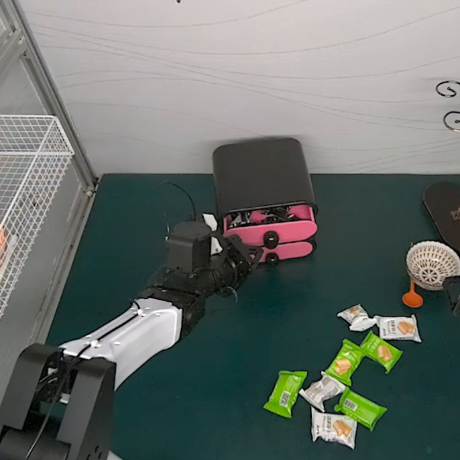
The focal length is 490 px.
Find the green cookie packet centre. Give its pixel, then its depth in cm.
(343, 367), 90.7 cm
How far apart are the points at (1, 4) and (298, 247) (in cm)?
72.3
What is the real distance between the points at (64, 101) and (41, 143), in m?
0.425
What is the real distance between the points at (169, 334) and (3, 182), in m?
0.405
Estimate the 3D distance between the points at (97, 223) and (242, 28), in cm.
56.8
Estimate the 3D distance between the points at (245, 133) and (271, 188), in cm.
23.8
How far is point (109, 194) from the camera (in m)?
1.213
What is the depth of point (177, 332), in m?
0.652
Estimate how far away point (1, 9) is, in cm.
90.9
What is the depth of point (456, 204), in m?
1.123
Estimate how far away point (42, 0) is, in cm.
91.4
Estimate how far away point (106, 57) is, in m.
1.014
